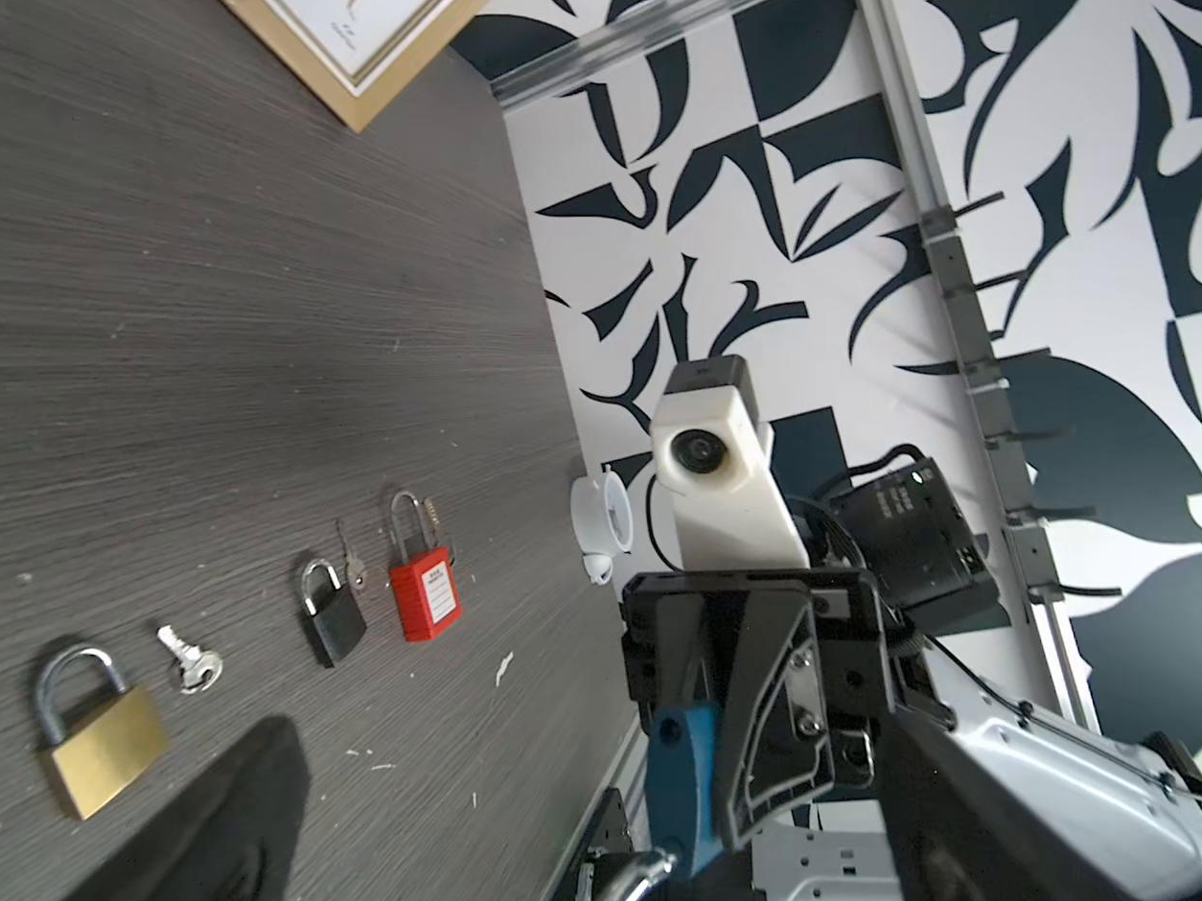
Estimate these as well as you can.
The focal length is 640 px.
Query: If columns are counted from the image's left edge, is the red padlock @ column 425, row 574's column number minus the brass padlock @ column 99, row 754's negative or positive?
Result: positive
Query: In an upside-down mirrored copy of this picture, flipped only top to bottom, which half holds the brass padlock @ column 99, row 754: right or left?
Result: left
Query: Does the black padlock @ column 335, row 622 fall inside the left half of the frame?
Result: yes
